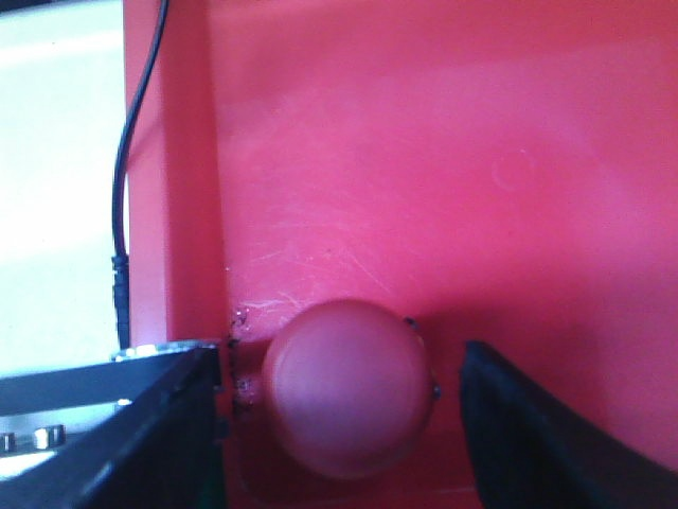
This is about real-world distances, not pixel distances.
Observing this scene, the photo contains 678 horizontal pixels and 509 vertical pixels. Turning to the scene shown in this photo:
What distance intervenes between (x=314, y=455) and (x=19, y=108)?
0.20 m

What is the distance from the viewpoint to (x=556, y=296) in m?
0.19

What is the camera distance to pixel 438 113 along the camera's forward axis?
20.6 centimetres

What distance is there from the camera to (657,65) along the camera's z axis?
202 mm

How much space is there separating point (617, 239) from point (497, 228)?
42 millimetres

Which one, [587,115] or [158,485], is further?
[587,115]

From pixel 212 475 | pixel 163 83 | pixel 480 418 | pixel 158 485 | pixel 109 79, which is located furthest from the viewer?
pixel 109 79

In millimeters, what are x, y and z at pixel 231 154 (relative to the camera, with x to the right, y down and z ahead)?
(-42, -35, 209)

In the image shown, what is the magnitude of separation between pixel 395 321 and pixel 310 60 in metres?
0.14

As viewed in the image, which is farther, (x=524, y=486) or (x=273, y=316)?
(x=273, y=316)

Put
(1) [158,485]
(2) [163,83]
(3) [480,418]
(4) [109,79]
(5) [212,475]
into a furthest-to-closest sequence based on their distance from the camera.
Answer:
(4) [109,79] > (2) [163,83] > (5) [212,475] > (3) [480,418] > (1) [158,485]

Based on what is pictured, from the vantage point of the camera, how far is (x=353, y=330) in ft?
0.38

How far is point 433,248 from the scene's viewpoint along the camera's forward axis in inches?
7.69

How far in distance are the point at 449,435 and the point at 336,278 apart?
6.8 centimetres

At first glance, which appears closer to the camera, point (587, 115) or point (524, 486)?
point (524, 486)

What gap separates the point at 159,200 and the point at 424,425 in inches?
4.56

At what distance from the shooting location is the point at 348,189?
7.99 inches

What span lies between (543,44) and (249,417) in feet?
0.60

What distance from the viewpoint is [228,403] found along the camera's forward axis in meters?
0.19

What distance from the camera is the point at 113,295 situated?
20.5cm

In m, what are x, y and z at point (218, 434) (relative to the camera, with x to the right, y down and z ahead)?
(-0.027, 0.044, 0.120)

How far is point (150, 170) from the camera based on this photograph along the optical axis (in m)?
0.18

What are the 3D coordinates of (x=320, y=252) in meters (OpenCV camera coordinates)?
(-0.006, 0.004, 0.199)
